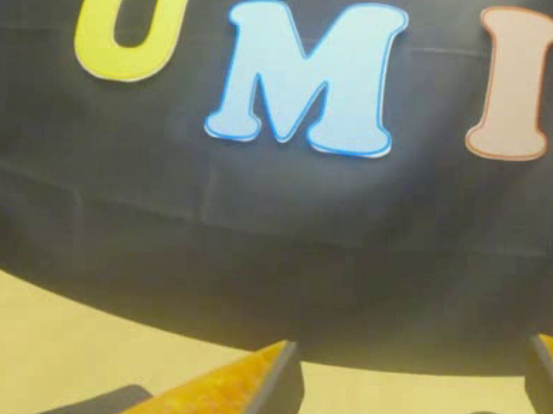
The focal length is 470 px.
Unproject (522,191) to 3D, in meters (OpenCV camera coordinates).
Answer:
(0.439, -0.023, 0.733)

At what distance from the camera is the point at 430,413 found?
1.994 ft

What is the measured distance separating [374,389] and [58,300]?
0.647 m

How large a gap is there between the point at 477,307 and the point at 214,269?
534 millimetres

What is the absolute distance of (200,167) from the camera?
95.8cm

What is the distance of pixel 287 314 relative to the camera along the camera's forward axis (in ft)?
2.987

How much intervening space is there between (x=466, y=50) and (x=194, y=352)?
31.57 inches

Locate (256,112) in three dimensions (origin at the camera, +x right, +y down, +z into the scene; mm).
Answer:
(-45, -213, 905)

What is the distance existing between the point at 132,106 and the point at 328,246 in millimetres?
583

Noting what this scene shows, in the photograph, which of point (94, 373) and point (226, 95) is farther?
point (226, 95)

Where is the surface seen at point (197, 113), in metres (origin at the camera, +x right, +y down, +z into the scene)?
(-0.178, -0.219, 0.961)

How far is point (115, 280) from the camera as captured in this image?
3.459 feet

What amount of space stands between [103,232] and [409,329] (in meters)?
0.732

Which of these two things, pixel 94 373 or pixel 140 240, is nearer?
pixel 94 373

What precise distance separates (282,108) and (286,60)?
0.373 feet

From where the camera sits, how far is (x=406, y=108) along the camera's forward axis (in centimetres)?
79.3

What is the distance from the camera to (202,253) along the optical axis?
0.965 m

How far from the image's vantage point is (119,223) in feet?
3.412

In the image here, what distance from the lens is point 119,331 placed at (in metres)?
0.789

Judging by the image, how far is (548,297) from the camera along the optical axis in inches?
28.61
